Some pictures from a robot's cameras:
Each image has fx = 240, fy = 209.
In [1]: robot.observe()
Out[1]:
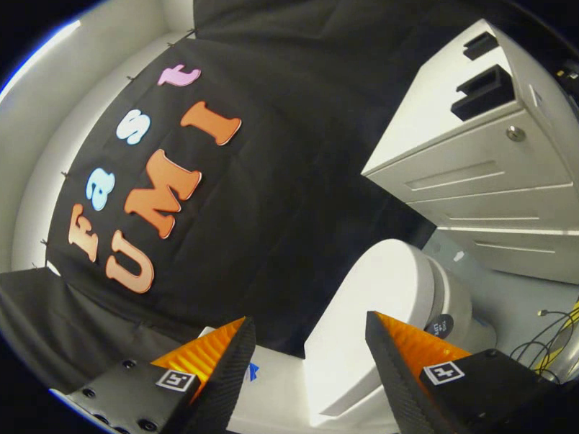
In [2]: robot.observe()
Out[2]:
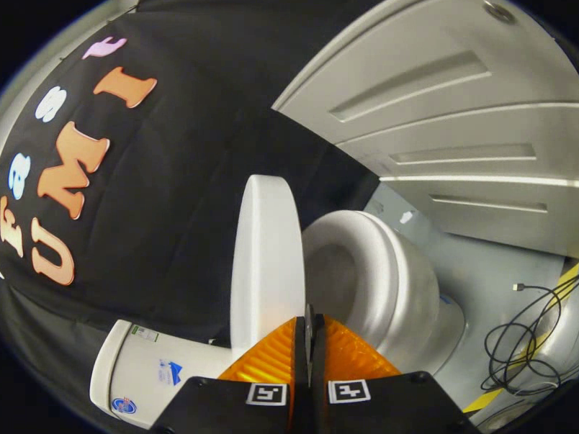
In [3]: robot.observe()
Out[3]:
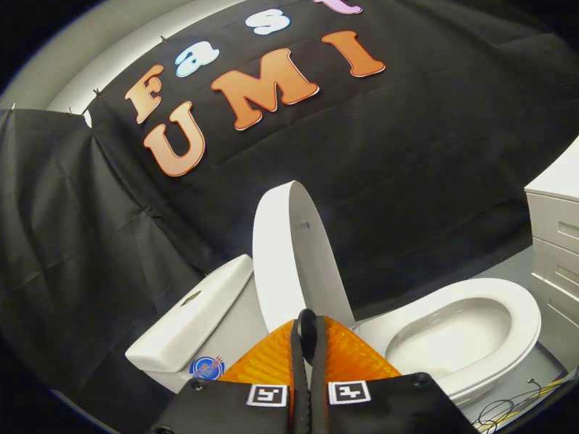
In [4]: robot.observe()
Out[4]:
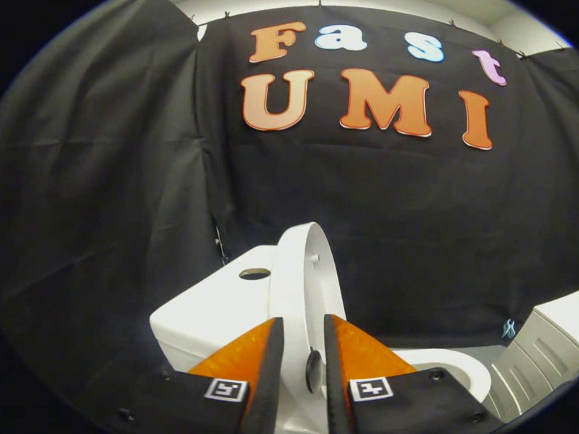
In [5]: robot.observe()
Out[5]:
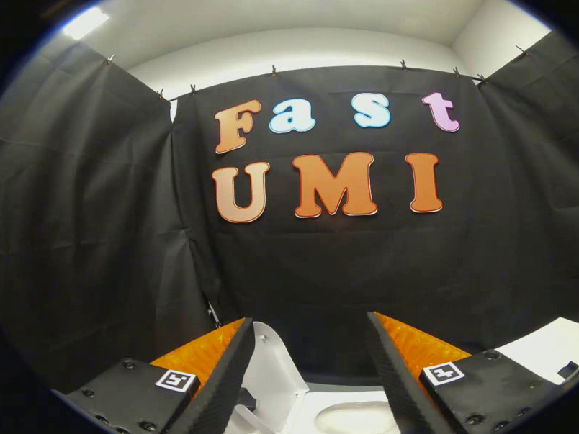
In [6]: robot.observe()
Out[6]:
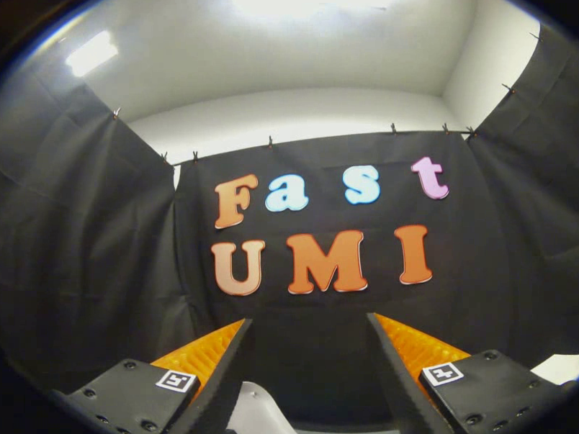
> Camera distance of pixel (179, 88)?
It's roughly 242.0 cm from the lens.
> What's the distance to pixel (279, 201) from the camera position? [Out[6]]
Pixel (279, 201) sits about 131.3 cm away.
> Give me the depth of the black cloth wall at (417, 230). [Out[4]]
Maybe 84.2 cm.
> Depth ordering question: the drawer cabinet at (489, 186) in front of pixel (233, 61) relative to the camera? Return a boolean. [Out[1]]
true
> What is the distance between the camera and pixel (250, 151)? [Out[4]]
Looks like 102.1 cm.
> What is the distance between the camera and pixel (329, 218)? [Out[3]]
It's 92.1 cm away.
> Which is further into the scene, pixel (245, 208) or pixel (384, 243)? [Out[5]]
Pixel (245, 208) lies farther out.
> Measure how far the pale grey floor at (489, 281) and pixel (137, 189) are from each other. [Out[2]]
That's roughly 107.7 cm.
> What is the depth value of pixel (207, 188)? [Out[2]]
Pixel (207, 188) sits about 82.1 cm away.
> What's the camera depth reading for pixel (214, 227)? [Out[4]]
About 113.6 cm from the camera.
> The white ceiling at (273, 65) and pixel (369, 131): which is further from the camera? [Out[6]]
The white ceiling at (273, 65).
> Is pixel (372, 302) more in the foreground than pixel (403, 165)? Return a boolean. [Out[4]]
false
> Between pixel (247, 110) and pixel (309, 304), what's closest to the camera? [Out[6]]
Pretty sure it's pixel (309, 304).
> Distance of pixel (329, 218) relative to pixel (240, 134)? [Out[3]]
Somewhere around 52.7 cm.
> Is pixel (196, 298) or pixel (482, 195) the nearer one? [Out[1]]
That would be pixel (482, 195).
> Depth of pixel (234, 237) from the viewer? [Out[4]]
Looks like 115.5 cm.
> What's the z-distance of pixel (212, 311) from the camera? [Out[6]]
117.9 cm from the camera.
